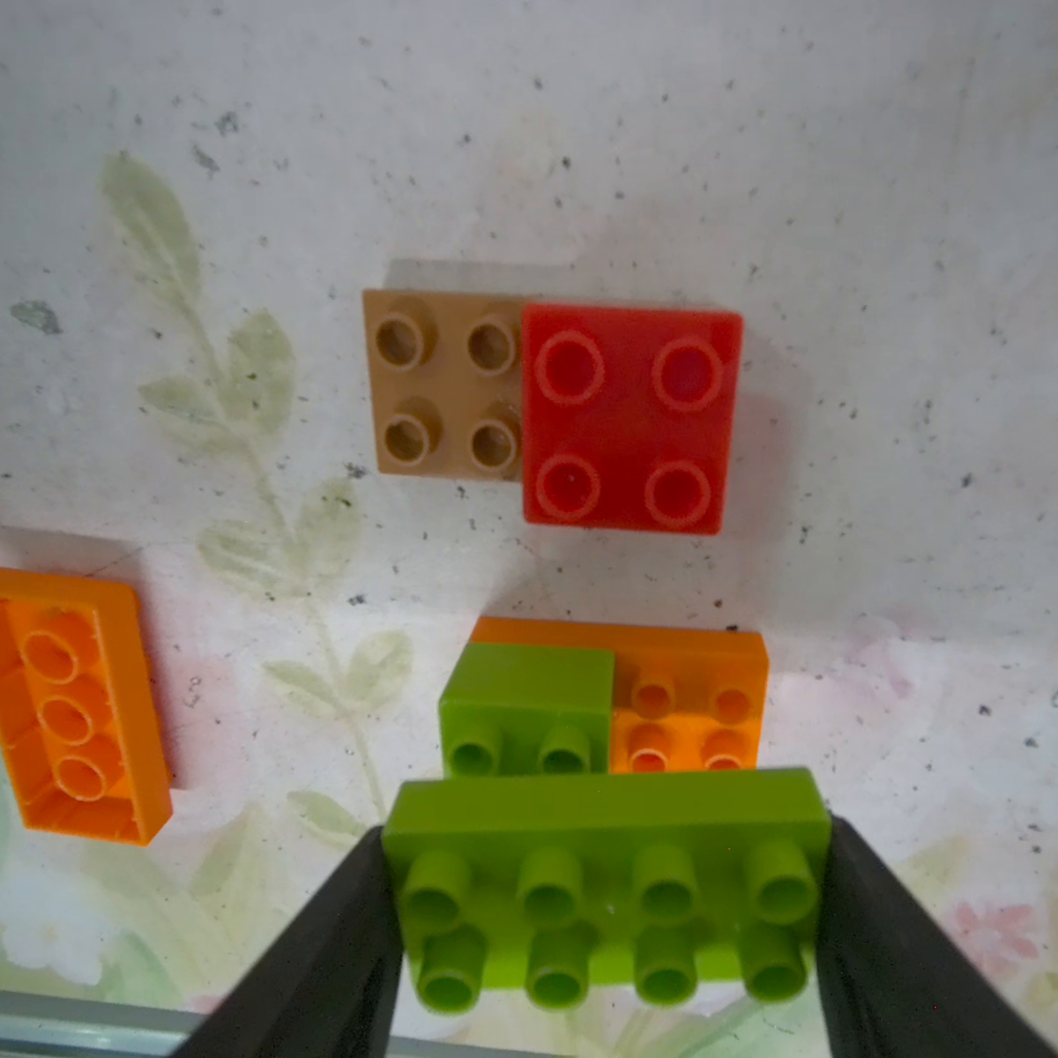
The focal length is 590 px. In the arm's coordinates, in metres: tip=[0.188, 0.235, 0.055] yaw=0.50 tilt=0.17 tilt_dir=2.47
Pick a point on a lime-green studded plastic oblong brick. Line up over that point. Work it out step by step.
Lime-green studded plastic oblong brick: at (651, 879)
Spot straight below the gripper: (604, 855)
Offset right in the image ≈ 0.007 m
Offset up in the image ≈ 0.009 m (measured parallel to the ground, though from here the point appears below the landing spot)
Image right, in the arm's axes = (cos(yaw), sin(yaw)) = (cos(0.50), sin(0.50)) = (0.878, 0.479)
Image up, in the arm's axes = (-sin(yaw), cos(yaw)) = (-0.479, 0.878)
Move = offset right × image right + offset up × image up = 0.007 × (0.878, 0.479) + 0.009 × (-0.479, 0.878) = (0.002, 0.011) m
Goal = tip + move = (0.188, 0.235) + (0.002, 0.011) = (0.190, 0.246) m
Length of the move = √(0.002² + 0.011²) = 0.011 m
Lined up before moving (within 0.02 m)? 0.011 < 0.02, so yes
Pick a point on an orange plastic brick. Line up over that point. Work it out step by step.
Orange plastic brick: at (58, 648)
Spot straight below the gripper: (604, 855)
Offset right in the image ≈ -0.125 m
Offset up in the image ≈ 0.010 m
Image right, in the arm's axes = (cos(yaw), sin(yaw)) = (cos(0.50), sin(0.50)) = (0.878, 0.479)
Image up, in the arm's axes = (-sin(yaw), cos(yaw)) = (-0.479, 0.878)
Move = offset right × image right + offset up × image up = -0.125 × (0.878, 0.479) + 0.010 × (-0.479, 0.878) = (-0.115, -0.051) m
Goal = tip + move = (0.188, 0.235) + (-0.115, -0.051) = (0.073, 0.184) m
Length of the move = √((-0.115)² + (-0.051)²) = 0.126 m
Lined up before moving (within 0.02 m)? 0.126 ≥ 0.02, so no
